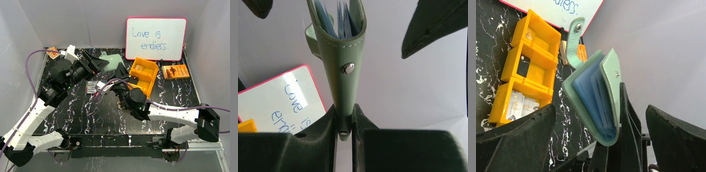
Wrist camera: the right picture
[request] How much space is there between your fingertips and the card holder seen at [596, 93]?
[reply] approx 0.024 meters
